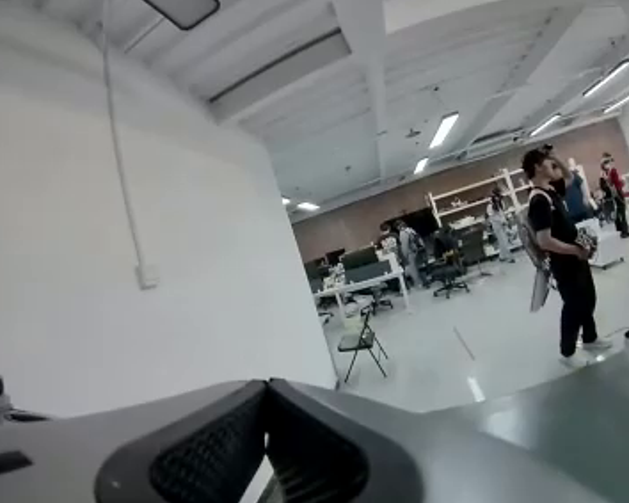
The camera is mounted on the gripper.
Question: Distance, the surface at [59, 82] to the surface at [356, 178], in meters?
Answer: roughly 5.17 meters

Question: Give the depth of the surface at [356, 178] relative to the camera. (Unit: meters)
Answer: roughly 5.43 meters

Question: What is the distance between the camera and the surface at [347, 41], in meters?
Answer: roughly 1.54 meters

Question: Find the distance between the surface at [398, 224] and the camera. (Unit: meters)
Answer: roughly 5.23 meters

